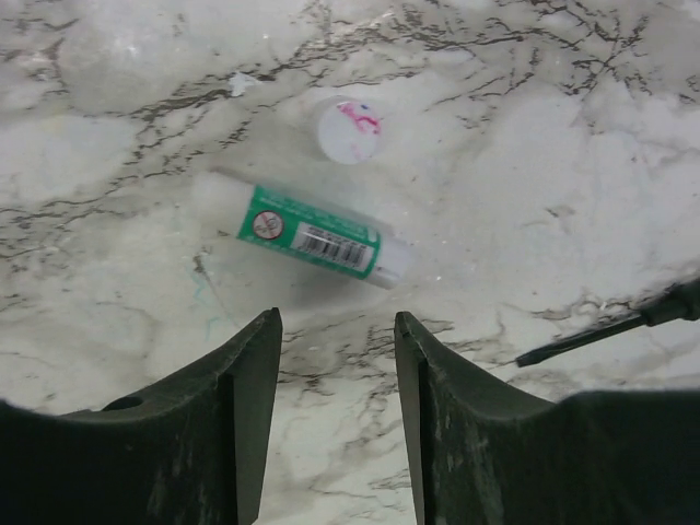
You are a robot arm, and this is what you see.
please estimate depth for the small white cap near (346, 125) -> 0.130 metres
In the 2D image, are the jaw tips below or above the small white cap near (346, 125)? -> below
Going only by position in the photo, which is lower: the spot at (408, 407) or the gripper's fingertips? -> the spot at (408, 407)
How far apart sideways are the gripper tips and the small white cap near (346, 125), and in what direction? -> 0.004 metres to the right
